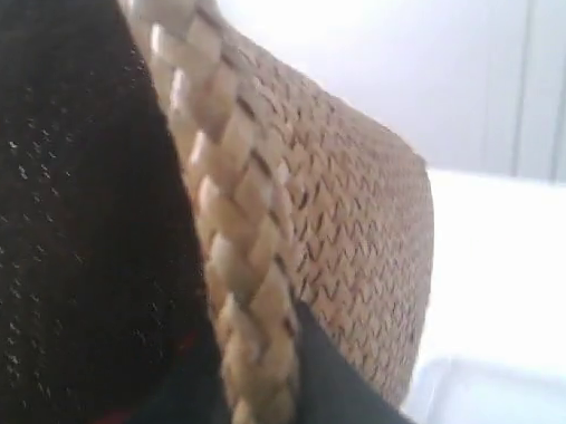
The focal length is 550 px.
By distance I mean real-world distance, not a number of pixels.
**Question:** Could you work out the distance between point (448, 21) and point (540, 38)? Tell me briefly.
**Answer:** From point (448, 21) to point (540, 38) it is 10.4 cm.

**Question:** Say the depth of point (496, 185). Tell me briefly.
**Answer:** From the lens, point (496, 185) is about 64.4 cm away.

**Question:** Which of point (460, 167) and point (479, 7) is at the greater distance from the camera? Answer in a sentence.
**Answer:** Of point (460, 167) and point (479, 7), the one farther from the camera is point (460, 167).

**Question:** For this image, determine the depth of point (511, 214). Answer in a sentence.
**Answer:** From the look of it, point (511, 214) is 59.8 cm from the camera.

**Question:** Work out how far point (540, 38) is from the camera's viewpoint. Answer in a sentence.
**Answer:** From the look of it, point (540, 38) is 64.8 cm from the camera.

**Question:** What is the distance between the camera and point (556, 100)? Tell me briefly.
**Answer:** Point (556, 100) is at a depth of 68.9 cm.

